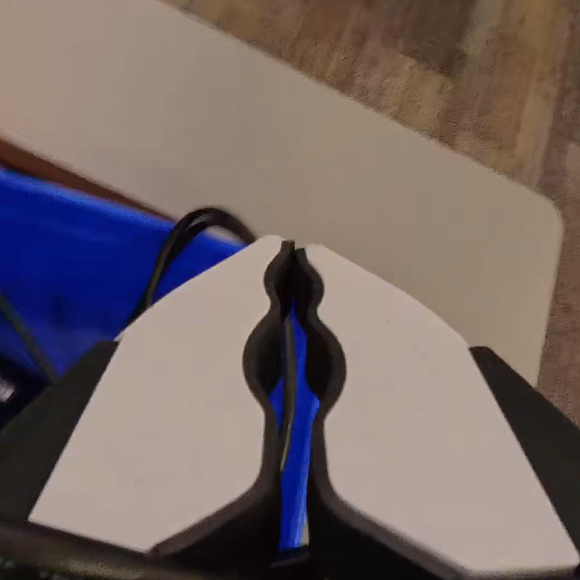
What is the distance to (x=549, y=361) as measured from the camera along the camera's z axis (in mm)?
1386

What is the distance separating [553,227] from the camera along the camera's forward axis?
473 millimetres

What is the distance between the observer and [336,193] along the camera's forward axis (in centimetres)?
42.9

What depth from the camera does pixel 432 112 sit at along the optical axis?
1552 mm

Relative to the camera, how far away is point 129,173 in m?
0.391

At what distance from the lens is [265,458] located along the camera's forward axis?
7.7cm
